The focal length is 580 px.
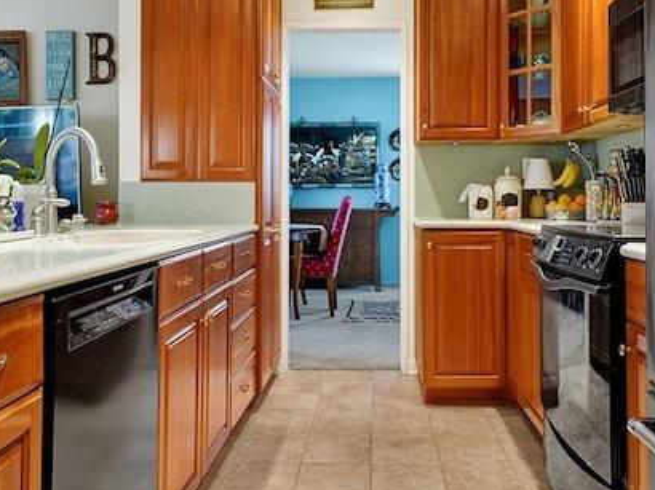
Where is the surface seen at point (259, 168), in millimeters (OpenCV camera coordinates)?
(-346, -402, 2986)

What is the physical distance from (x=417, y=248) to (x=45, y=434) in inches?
94.1

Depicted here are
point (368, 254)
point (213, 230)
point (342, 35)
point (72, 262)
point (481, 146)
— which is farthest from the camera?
point (368, 254)

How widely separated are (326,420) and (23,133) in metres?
2.23

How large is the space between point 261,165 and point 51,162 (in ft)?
3.48

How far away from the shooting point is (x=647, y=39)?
971 mm

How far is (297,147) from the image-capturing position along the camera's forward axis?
6975 millimetres

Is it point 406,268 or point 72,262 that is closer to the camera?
point 72,262

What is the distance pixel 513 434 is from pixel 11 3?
3.54 metres

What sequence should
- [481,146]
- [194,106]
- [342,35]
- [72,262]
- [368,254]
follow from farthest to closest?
[368,254] > [342,35] > [481,146] > [194,106] > [72,262]

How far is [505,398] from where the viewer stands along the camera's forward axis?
2995mm

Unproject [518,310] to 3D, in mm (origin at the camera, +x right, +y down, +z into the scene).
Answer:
(907, 305, 2728)

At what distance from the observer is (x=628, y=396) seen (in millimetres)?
1522

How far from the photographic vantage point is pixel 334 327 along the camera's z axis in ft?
15.6

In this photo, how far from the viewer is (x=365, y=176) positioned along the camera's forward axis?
22.7ft

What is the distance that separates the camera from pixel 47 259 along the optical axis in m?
1.36

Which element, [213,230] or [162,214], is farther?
[162,214]

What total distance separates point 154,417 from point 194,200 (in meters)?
1.56

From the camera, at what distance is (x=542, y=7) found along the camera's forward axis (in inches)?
115

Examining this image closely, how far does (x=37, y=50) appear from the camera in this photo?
3331mm

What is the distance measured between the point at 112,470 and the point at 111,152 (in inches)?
92.1

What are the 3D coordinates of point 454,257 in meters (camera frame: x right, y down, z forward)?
(0.65, 0.06, 2.93)
